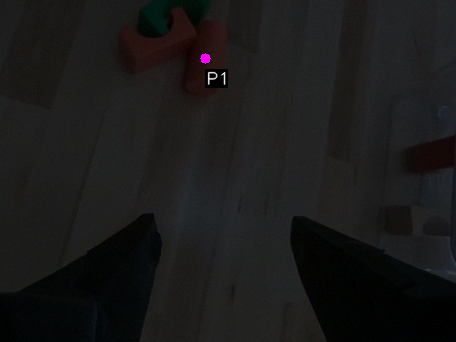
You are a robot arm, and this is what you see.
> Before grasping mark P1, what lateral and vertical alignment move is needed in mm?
Left 5 mm, then up 57 mm.
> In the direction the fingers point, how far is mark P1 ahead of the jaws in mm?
Roughly 195 mm.
